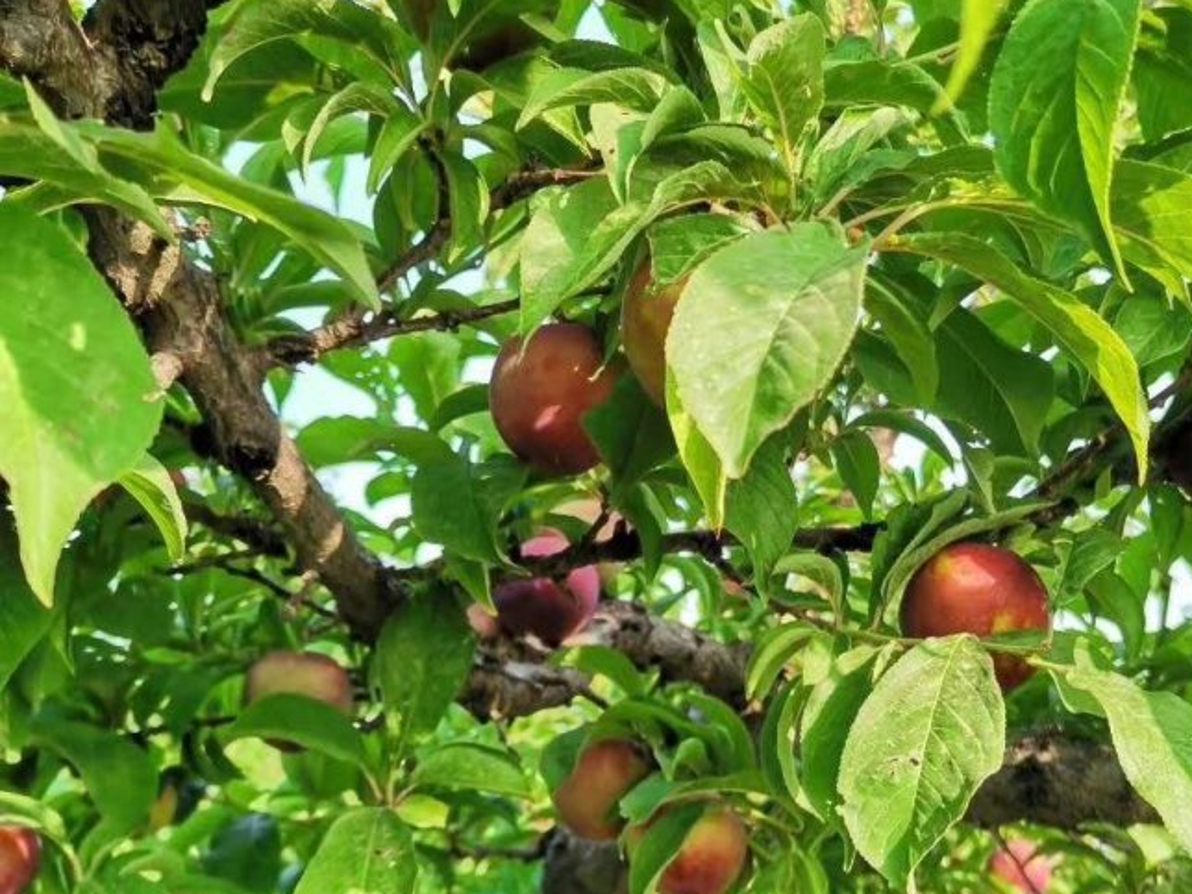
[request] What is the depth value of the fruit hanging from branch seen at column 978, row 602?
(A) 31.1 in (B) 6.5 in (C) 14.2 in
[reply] (A)
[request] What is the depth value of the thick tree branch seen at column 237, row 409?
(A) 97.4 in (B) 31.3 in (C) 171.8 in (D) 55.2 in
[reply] (B)
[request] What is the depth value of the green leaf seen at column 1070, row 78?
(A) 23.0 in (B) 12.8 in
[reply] (A)
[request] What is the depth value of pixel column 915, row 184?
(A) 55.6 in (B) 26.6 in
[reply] (B)
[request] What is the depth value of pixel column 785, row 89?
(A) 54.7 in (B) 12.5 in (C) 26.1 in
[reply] (C)
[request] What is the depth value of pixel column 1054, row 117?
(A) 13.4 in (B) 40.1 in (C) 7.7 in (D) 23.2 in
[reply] (D)
